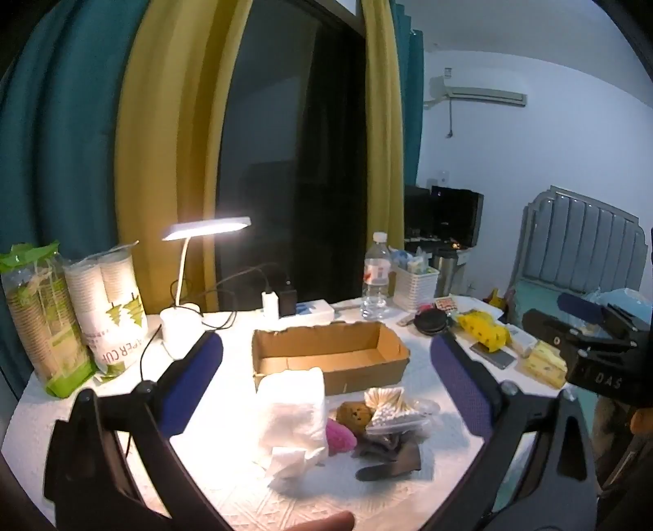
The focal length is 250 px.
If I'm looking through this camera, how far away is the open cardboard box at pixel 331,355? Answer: 0.476m.
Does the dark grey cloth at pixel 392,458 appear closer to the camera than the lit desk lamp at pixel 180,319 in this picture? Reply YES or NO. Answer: YES.
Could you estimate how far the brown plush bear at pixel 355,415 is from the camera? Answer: 0.307m.
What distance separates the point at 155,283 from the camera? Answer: 0.529m.
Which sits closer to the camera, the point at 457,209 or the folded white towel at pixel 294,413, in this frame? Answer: The folded white towel at pixel 294,413.
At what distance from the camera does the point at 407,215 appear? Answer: 1.712m.
